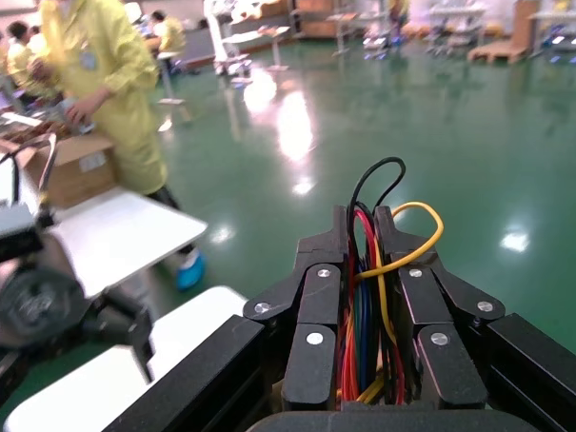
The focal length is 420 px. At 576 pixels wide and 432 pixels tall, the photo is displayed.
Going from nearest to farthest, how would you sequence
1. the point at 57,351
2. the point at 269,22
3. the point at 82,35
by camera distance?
the point at 57,351
the point at 82,35
the point at 269,22

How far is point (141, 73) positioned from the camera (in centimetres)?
182.8

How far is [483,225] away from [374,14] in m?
5.585

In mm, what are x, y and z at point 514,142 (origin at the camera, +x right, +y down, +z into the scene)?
(1976, -645, 3416)

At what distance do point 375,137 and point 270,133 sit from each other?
3.723 ft

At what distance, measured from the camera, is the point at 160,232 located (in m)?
1.643

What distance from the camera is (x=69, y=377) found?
1.079 m

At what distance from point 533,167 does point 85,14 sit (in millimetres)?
2989

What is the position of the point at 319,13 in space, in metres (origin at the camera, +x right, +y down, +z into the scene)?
(0.580, -3.651, 7.446)

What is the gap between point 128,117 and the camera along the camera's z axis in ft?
6.384

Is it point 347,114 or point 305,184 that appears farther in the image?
point 347,114

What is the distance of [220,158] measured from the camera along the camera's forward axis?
4016 millimetres

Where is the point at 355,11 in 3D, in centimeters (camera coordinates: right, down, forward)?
(118.7, -356.0, 712.0)

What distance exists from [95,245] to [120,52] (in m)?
0.786

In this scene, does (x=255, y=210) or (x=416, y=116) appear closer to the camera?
(x=255, y=210)

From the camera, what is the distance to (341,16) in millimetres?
7195

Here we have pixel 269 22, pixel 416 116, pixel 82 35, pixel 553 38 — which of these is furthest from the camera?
pixel 269 22

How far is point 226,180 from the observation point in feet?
11.734

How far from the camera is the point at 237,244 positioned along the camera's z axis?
8.944 feet

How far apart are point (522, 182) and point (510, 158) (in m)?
0.421

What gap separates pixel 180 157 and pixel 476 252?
9.747ft

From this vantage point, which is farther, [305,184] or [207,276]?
[305,184]

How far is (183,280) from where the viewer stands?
239.0 centimetres
